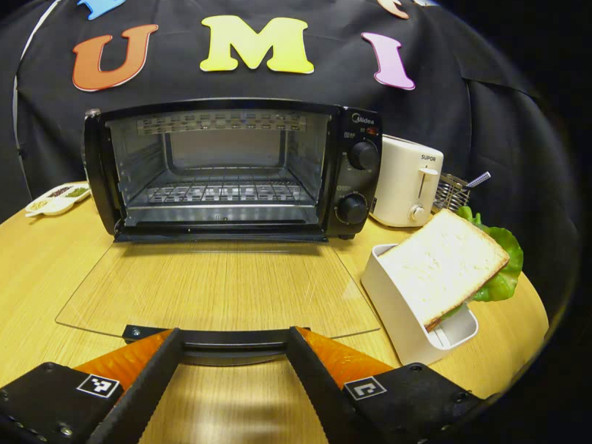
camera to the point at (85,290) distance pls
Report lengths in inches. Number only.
6.1
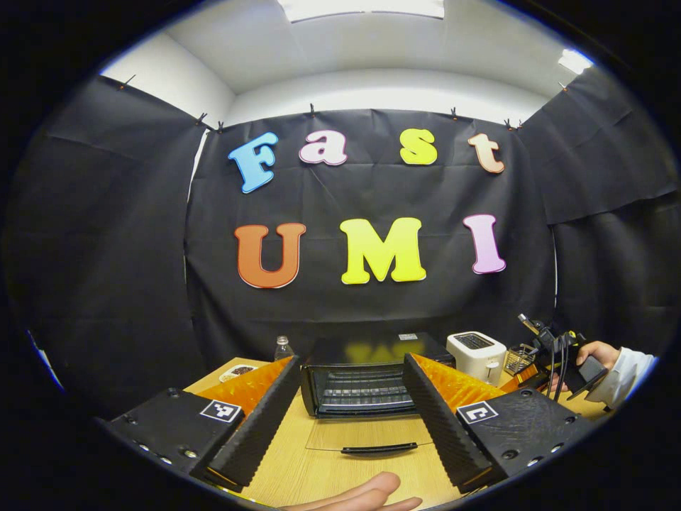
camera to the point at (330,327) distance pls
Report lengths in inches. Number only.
32.3
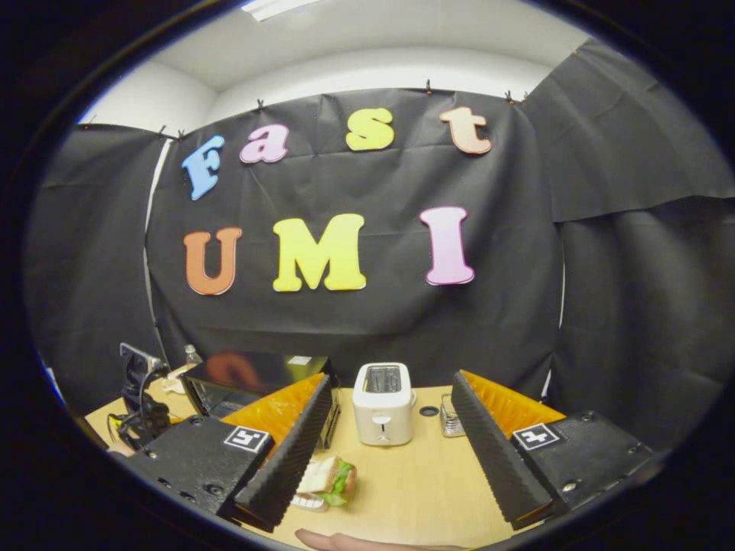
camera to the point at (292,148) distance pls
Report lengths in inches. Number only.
35.4
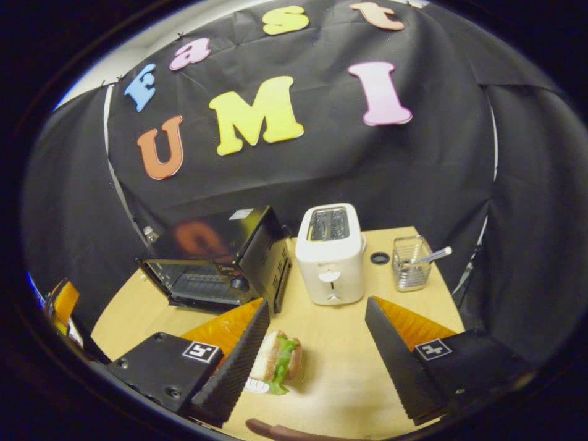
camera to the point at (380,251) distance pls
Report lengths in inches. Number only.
21.1
